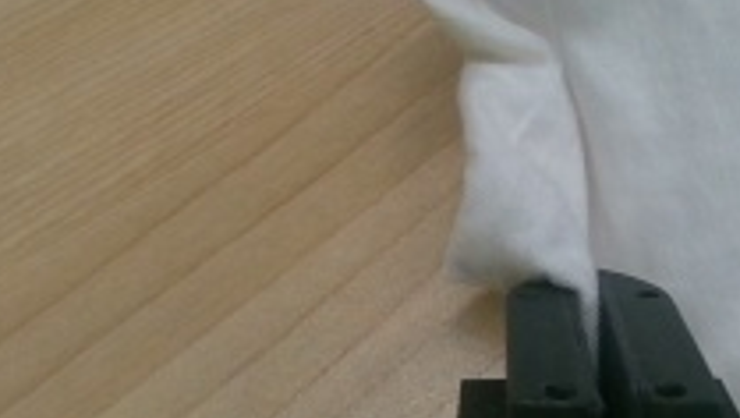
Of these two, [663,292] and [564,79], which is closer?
[663,292]

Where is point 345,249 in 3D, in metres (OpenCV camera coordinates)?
(-0.004, 0.007, 0.128)

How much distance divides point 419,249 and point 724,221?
0.048 m

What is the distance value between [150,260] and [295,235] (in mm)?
24

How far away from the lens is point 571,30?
0.111m

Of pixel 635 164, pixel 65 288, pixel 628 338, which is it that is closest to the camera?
pixel 628 338

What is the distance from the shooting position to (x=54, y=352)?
129 millimetres

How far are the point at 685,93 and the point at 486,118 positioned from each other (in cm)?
2.9

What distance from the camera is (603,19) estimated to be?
109mm

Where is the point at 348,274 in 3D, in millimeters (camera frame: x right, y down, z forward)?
(-3, 11, 126)

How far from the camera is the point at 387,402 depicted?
4.48 inches

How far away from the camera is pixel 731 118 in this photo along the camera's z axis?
10.4 centimetres

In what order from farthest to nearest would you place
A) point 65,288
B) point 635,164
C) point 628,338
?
point 65,288 > point 635,164 > point 628,338

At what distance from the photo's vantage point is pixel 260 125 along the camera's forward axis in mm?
143

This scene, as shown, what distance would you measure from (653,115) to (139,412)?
0.088 metres

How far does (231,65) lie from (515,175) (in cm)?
7.1

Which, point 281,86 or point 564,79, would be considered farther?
point 281,86

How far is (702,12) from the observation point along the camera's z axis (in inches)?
4.14

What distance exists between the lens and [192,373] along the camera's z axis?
0.122 metres

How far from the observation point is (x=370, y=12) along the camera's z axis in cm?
15.2

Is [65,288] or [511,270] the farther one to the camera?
[65,288]

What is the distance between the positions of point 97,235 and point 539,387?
9.0cm

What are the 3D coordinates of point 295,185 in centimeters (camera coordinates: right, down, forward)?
(-1.2, -0.4, 13.6)
